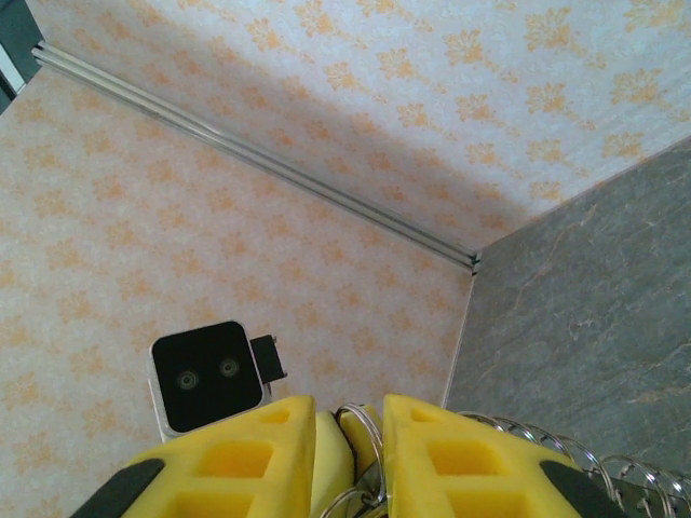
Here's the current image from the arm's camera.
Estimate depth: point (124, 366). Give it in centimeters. 69.5 cm
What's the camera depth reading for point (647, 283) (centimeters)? 46.7 cm
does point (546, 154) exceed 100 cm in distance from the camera no
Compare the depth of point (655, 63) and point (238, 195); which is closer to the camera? point (655, 63)
